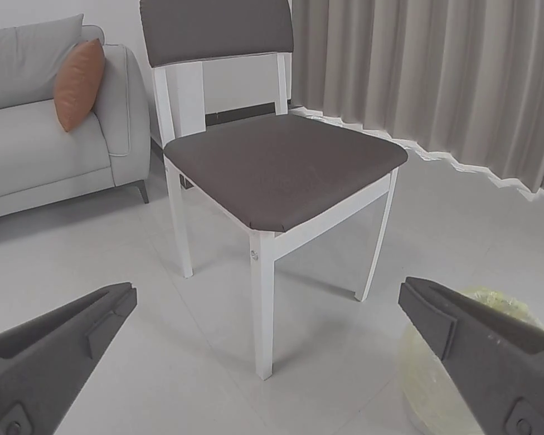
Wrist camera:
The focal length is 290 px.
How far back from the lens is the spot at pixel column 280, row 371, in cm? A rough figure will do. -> The camera is 64 cm from the spot at pixel column 280, row 371.
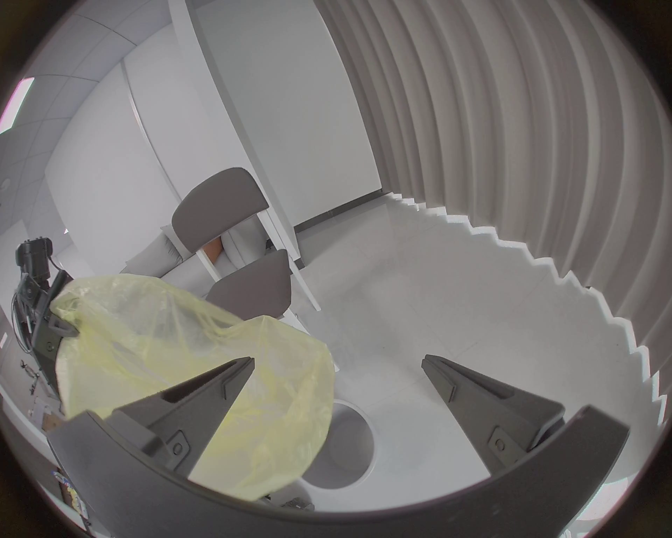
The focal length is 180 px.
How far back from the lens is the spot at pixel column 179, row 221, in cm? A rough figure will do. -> The camera is 58 cm from the spot at pixel column 179, row 221.
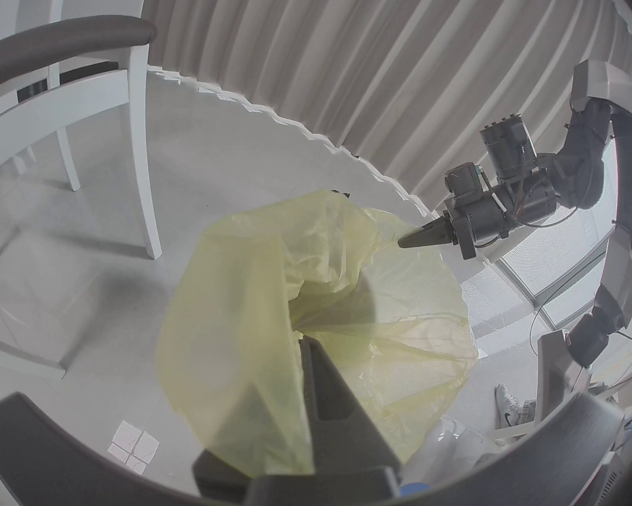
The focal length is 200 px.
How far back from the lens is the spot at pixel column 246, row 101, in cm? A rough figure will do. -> The camera is 110 cm from the spot at pixel column 246, row 101.
